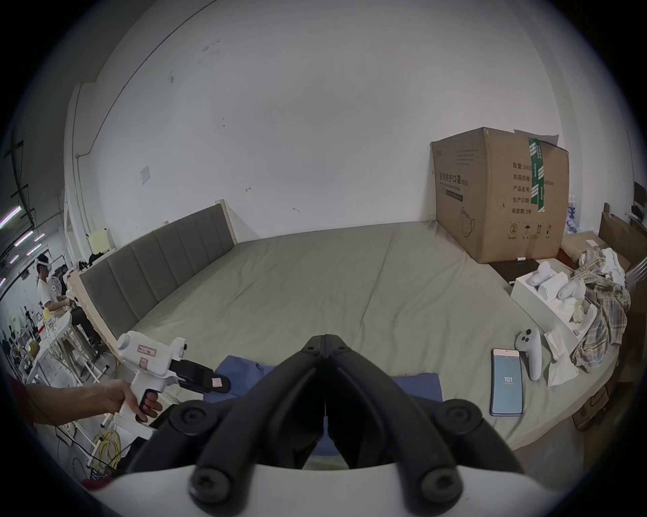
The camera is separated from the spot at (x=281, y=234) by 138.4 centimeters.
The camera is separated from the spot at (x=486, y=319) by 35.7 centimeters.
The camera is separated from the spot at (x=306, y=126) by 101.3 centimeters.
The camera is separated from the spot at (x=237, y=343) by 46.5 centimeters.
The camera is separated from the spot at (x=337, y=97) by 88.6 centimeters.
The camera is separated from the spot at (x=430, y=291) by 51.0 centimeters.
